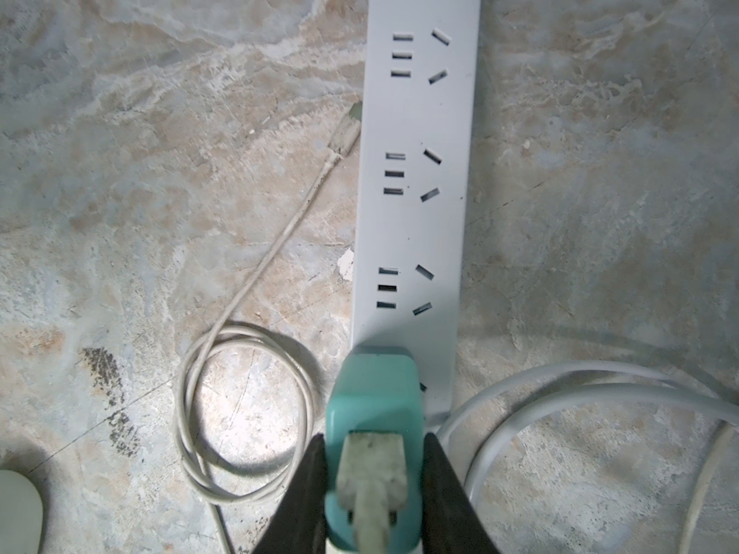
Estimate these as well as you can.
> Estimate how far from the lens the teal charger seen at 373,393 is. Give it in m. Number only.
0.077
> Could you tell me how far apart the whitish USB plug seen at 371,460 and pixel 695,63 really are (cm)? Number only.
21.5
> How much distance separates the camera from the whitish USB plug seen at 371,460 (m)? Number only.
0.069
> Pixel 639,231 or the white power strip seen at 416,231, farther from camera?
pixel 639,231
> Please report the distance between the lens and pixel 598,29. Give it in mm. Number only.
145
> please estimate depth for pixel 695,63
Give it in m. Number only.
0.145
